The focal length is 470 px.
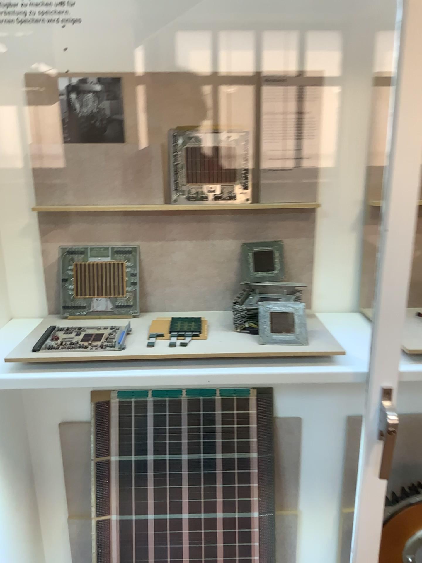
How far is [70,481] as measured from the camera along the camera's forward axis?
1.43 meters

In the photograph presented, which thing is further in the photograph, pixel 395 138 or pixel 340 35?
pixel 340 35

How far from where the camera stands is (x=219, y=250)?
1.23 metres

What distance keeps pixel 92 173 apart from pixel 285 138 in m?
0.49

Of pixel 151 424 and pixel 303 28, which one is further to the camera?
pixel 151 424

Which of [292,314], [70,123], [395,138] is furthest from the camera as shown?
[70,123]

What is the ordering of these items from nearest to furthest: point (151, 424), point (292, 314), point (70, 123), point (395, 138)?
point (395, 138) < point (292, 314) < point (70, 123) < point (151, 424)

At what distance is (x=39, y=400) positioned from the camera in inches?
53.9

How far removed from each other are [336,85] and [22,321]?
983 millimetres

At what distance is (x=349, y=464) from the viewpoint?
56.9 inches

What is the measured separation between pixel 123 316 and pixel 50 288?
0.69 ft

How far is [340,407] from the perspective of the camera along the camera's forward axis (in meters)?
1.39

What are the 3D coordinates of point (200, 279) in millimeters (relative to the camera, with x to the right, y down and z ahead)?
(-27, 11, 1248)

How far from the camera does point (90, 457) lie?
54.2 inches

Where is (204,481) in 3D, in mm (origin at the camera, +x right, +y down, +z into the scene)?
(-16, 595, 1349)

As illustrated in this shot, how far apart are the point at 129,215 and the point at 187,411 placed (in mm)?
585

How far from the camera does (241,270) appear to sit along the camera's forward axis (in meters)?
1.23

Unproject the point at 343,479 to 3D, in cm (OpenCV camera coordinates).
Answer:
(42, 64, 147)

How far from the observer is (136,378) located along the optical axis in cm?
98

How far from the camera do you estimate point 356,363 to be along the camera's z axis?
1.01 metres

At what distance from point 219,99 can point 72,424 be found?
1.01 metres

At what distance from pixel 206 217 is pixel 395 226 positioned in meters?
0.51

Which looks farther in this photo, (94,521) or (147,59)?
(94,521)
